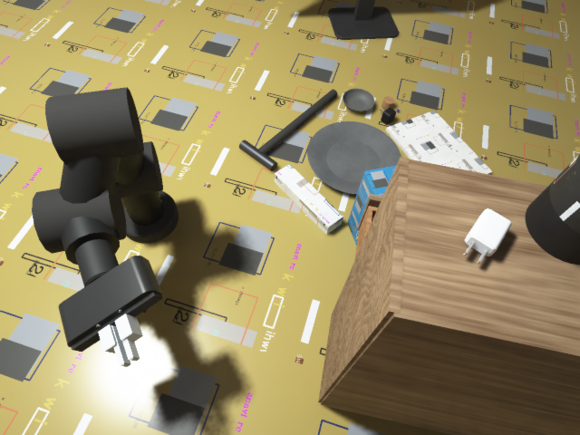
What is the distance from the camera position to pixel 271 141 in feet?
3.470

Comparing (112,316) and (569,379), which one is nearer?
(569,379)

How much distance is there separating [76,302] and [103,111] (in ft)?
0.861

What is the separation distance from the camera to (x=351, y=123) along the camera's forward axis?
3.659 feet

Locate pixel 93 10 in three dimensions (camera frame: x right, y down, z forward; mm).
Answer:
(-648, -684, 1353)

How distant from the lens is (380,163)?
1068 millimetres

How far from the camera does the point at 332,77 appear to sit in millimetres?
1245

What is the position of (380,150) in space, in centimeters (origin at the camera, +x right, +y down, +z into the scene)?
(23.9, -17.7, 108.7)

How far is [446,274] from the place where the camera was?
360 millimetres

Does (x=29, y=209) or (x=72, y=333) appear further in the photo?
(x=29, y=209)

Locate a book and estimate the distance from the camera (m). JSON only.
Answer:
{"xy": [435, 143], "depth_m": 1.110}

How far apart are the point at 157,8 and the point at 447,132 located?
1029 mm

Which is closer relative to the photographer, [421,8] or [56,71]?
[56,71]

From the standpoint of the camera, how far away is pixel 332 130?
1.104 meters

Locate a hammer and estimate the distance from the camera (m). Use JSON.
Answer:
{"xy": [285, 133], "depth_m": 1.078}

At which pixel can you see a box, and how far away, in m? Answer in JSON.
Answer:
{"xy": [308, 198], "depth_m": 0.956}

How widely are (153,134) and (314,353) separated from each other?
0.692 meters

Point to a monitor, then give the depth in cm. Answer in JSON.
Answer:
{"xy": [362, 22], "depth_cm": 139.2}

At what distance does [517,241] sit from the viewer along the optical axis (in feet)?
1.254

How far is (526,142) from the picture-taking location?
1.147 metres

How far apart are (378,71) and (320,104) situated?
0.884 feet
